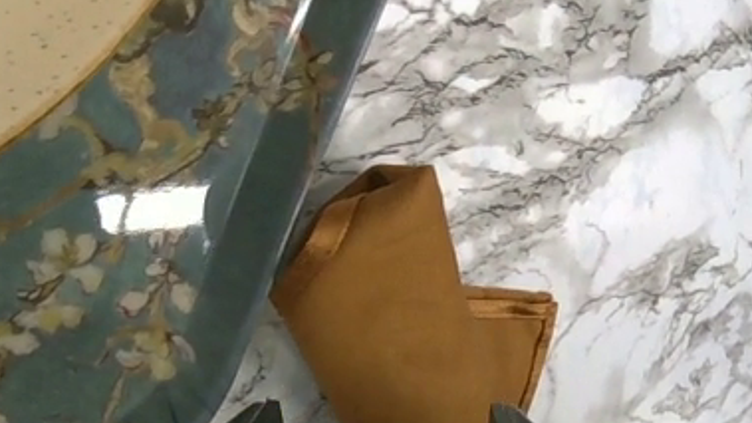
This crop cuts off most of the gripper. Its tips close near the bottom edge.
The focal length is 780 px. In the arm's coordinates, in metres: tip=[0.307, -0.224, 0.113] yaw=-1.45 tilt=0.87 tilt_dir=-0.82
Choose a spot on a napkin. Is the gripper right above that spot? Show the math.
Napkin: at (411, 334)
Where the gripper would land: (156, 294)
Gap right in the image: about 0.068 m
Gap up in the image: about -0.023 m
Image right, in the arm's axes = (cos(yaw), sin(yaw)) = (cos(-1.45), sin(-1.45)) = (0.121, -0.993)
Image up, in the arm's axes = (-sin(yaw), cos(yaw)) = (0.993, 0.121)
Move = gap right * image right + gap up * image up = 0.068 * (0.121, -0.993) + (-0.023) * (0.993, 0.121) = (-0.015, -0.070) m
Target = tip + move = (0.307, -0.224) + (-0.015, -0.070) = (0.292, -0.294) m
Distance to move = sqrt((-0.015)^2 + (-0.070)^2) = 0.072 m
Lined up (within 0.02 m)? 0.072 >= 0.02, so no
